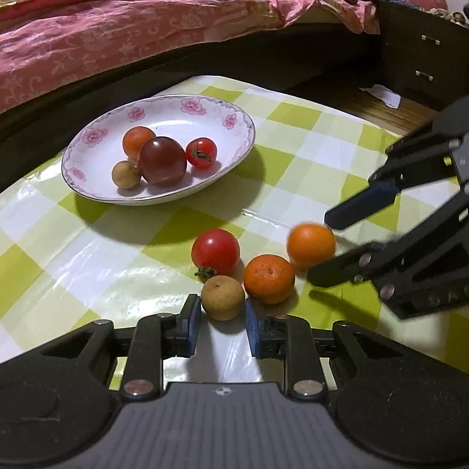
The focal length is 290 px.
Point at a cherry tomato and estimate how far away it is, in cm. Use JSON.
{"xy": [202, 148], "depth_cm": 22.6}
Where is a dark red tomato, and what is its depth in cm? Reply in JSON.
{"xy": [215, 253], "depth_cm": 16.9}
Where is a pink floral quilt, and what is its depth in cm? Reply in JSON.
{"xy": [37, 35], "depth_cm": 21.8}
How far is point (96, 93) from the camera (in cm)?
29.7
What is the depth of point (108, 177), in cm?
24.4
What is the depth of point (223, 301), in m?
0.149
